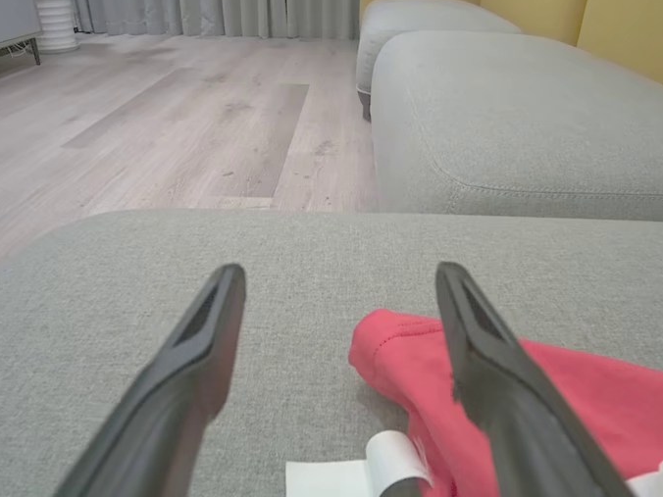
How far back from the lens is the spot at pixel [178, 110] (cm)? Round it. 189
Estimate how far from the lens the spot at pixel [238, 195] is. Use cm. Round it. 126
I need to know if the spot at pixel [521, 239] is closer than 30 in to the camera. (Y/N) Y.
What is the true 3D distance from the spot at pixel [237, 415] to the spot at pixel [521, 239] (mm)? 248
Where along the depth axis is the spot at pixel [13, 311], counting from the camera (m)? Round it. 0.30
